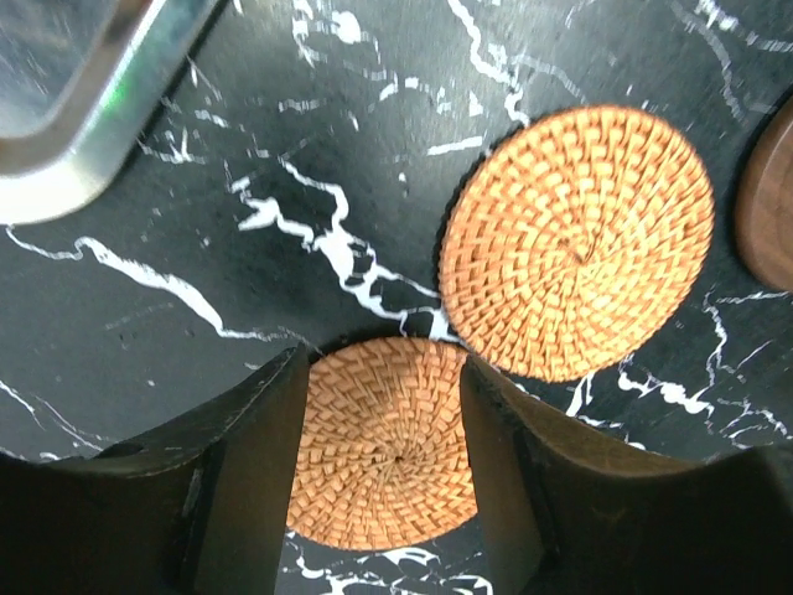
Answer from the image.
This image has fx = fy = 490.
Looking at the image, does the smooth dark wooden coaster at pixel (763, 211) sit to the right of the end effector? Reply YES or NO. YES
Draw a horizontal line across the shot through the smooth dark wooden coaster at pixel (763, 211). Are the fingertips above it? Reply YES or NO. NO
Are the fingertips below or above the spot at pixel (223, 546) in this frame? above
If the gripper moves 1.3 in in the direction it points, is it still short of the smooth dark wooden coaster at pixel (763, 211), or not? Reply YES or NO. YES
